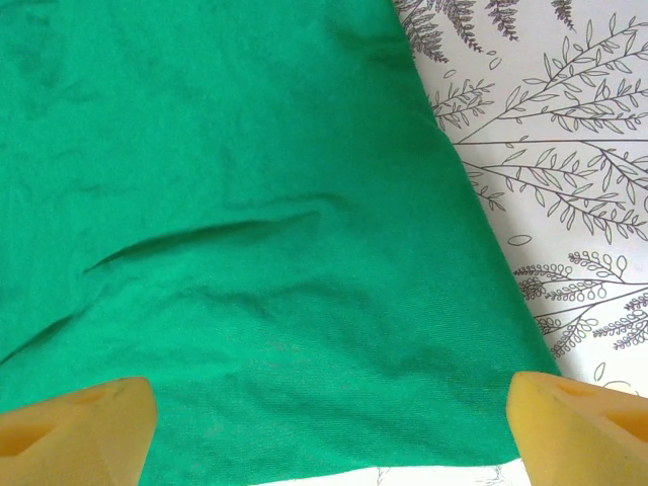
Distance the end effector must still advance to come level with the green cloth located at (244,225)? [m]
0.117 m
Sideways distance, fingertips to the green cloth located at (244,225)? [m]
left 0.042 m
